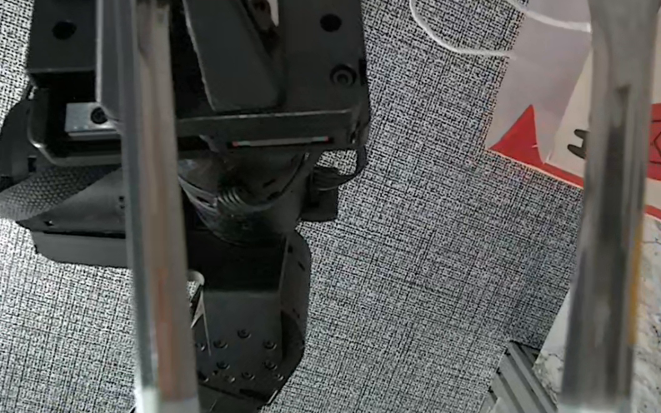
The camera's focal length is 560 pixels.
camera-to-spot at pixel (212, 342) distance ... 10.7 inches
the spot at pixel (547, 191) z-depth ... 27.8 inches
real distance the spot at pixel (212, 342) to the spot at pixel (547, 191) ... 21.9 inches
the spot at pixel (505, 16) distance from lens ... 25.4 inches
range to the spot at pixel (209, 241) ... 10.6 inches
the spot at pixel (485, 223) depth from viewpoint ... 28.1 inches
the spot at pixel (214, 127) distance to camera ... 6.1 inches
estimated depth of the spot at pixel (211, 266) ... 10.3 inches
